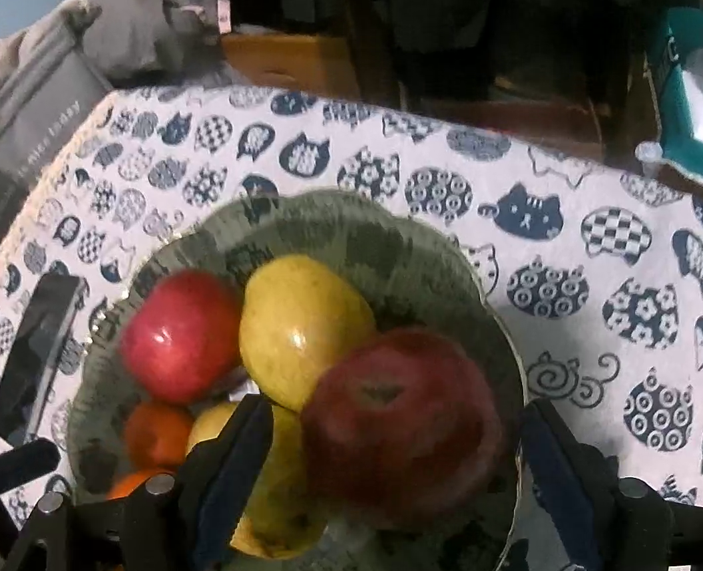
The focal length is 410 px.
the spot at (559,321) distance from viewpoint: 0.18 m
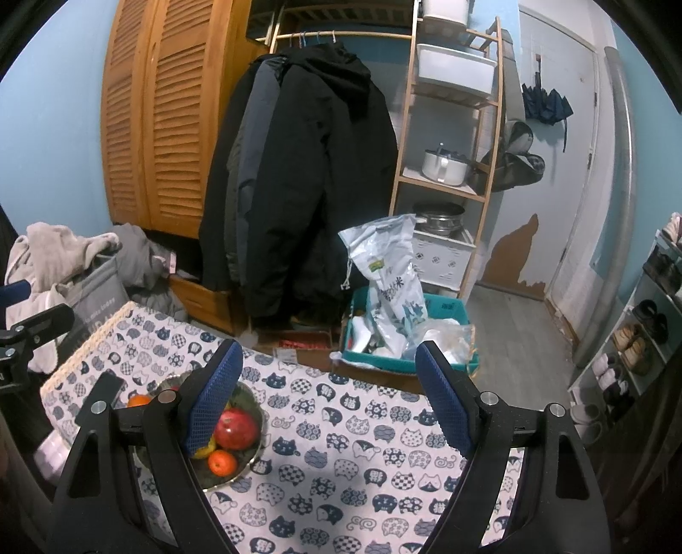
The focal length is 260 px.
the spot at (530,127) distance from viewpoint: 0.99 m
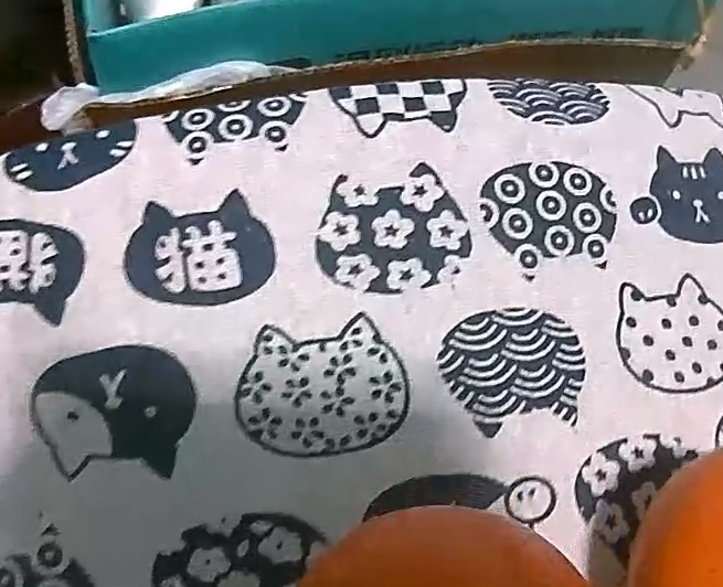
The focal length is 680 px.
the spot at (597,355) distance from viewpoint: 0.18 m
